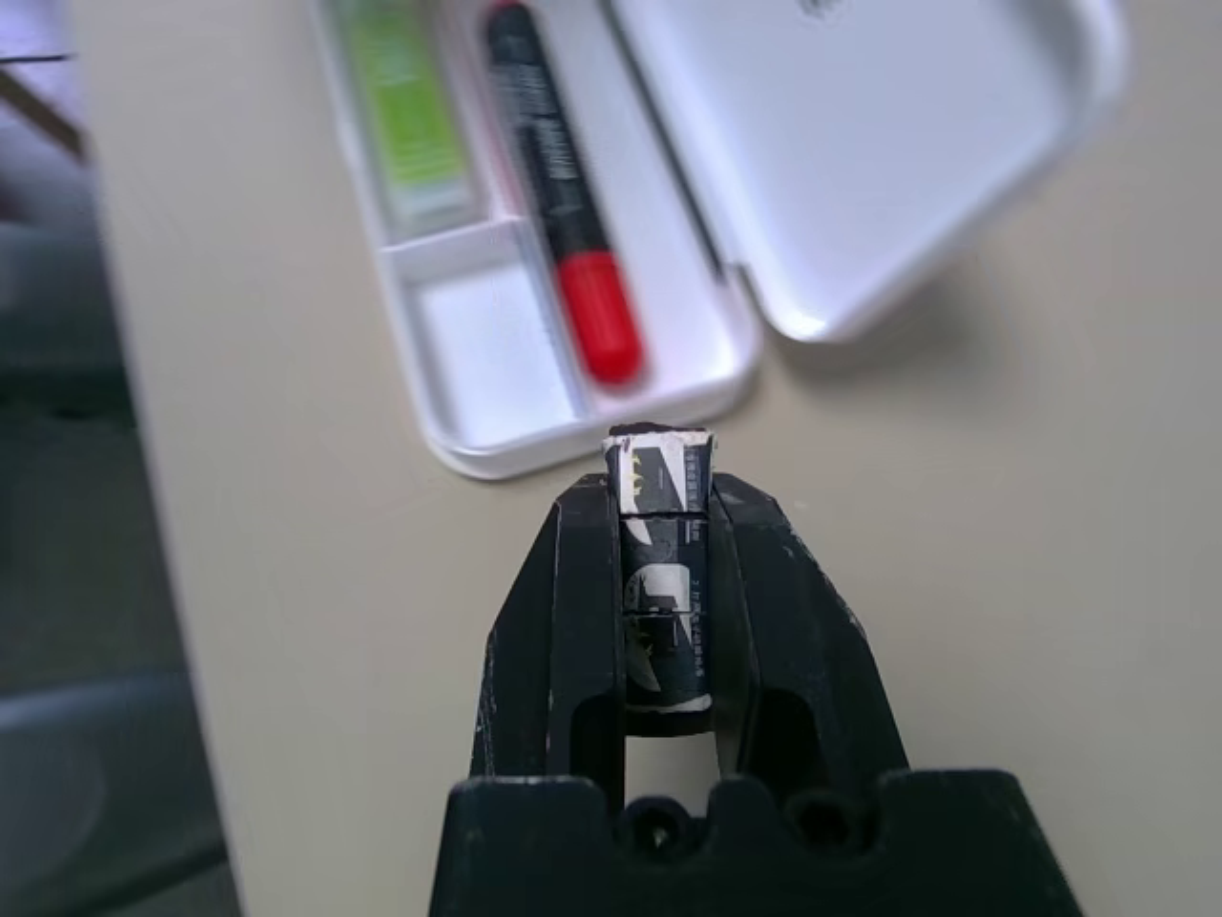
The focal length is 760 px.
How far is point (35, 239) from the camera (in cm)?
36.7
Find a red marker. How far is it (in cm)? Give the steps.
Position in the image: (587, 272)
Opposite edges: (535, 200), (586, 184)
Apparent size = √((586 − 535)² + (200 − 184)²) = 53 px
Physical size ≈ 1.4 cm
Depth = focal length × physical size ÷ apparent size = 760 × 1.4 ÷ 53 = 20.1 cm
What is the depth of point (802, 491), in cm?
19.1
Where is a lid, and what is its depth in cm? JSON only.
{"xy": [846, 134], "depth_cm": 17.0}
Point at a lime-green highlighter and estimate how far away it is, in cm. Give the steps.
Position in the image: (430, 195)
Opposite edges: (368, 121), (447, 100)
Apparent size = √((447 − 368)² + (121 − 100)²) = 82 px
Physical size ≈ 2.3 cm
Depth = focal length × physical size ÷ apparent size = 760 × 2.3 ÷ 82 = 21.3 cm
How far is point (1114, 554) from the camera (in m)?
0.186
